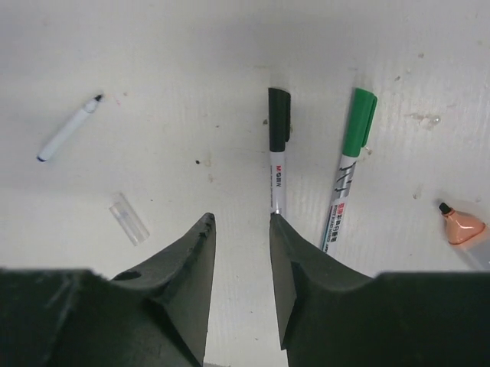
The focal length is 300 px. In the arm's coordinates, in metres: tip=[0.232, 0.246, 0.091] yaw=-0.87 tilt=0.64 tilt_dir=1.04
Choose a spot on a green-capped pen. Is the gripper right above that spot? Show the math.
Green-capped pen: at (363, 107)
Where the gripper would land: (268, 182)
Gap right in the picture: about 0.058 m
Gap up in the picture: about 0.055 m
Picture right, in the arm's axes = (cos(yaw), sin(yaw)) = (cos(-0.87), sin(-0.87)) = (0.645, -0.764)
Picture up, in the arm's axes = (-sin(yaw), cos(yaw)) = (0.764, 0.645)
Move = gap right * picture right + gap up * picture up = 0.058 * (0.645, -0.764) + 0.055 * (0.764, 0.645) = (0.079, -0.009) m
Target = tip + move = (0.232, 0.246) + (0.079, -0.009) = (0.311, 0.237) m
Length of the move = sqrt(0.079^2 + (-0.009)^2) = 0.080 m
Lined up (within 0.02 m)? 0.080 >= 0.02, so no
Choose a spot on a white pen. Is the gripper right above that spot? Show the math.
White pen: at (75, 121)
Where the gripper would land: (268, 182)
Gap right in the picture: about -0.157 m
Gap up in the picture: about 0.041 m
Picture right, in the arm's axes = (cos(yaw), sin(yaw)) = (cos(-0.87), sin(-0.87)) = (0.645, -0.764)
Picture up, in the arm's axes = (-sin(yaw), cos(yaw)) = (0.764, 0.645)
Move = gap right * picture right + gap up * picture up = -0.157 * (0.645, -0.764) + 0.041 * (0.764, 0.645) = (-0.070, 0.146) m
Target = tip + move = (0.232, 0.246) + (-0.070, 0.146) = (0.162, 0.392) m
Length of the move = sqrt((-0.070)^2 + 0.146^2) = 0.162 m
Lined up (within 0.02 m)? 0.162 >= 0.02, so no
